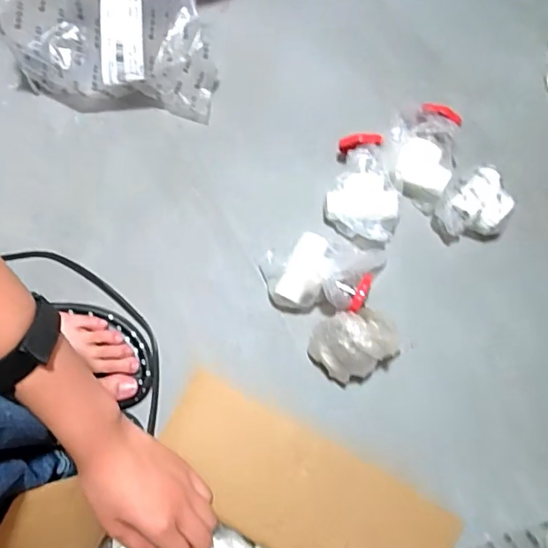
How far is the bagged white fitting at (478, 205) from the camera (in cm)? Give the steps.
Edges: (433, 230), (502, 180)
Real span ≈ 8.8 cm
Span in the image = √((502 − 433)² + (230 − 180)²) = 85 px
Focal length ≈ 500 px
Distance = focal length × real span ÷ span in the image = 500 × 8.8 ÷ 85 = 51.8 cm
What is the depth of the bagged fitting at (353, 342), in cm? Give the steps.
Edges: (320, 367), (385, 319)
Real span ≈ 7.9 cm
Span in the image = √((385 − 320)² + (367 − 319)²) = 81 px
Distance = focal length × real span ÷ span in the image = 500 × 7.9 ÷ 81 = 48.8 cm
